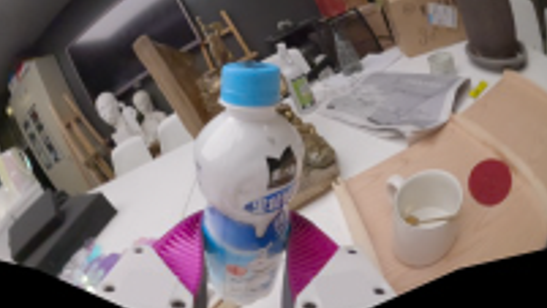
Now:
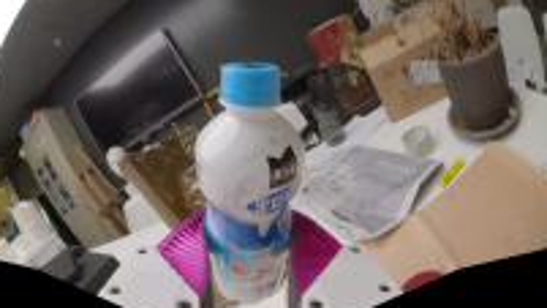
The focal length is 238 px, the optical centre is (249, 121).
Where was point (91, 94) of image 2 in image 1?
[84, 40]
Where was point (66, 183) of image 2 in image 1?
[52, 135]
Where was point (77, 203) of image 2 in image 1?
[62, 155]
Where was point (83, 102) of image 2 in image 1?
[75, 49]
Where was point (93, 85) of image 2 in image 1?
[88, 30]
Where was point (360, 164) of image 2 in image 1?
[386, 84]
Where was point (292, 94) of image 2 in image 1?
[295, 43]
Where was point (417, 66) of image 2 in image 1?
[434, 8]
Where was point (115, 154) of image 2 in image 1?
[105, 99]
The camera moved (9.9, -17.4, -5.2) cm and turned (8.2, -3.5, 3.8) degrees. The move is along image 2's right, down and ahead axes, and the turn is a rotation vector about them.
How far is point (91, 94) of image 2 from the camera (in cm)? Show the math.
In image 1: (84, 40)
Lens distortion: too large to triangulate
Depth ≈ 242.6 cm
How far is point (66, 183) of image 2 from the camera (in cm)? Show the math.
In image 1: (52, 135)
Lens distortion: too large to triangulate
Depth ≈ 235.8 cm
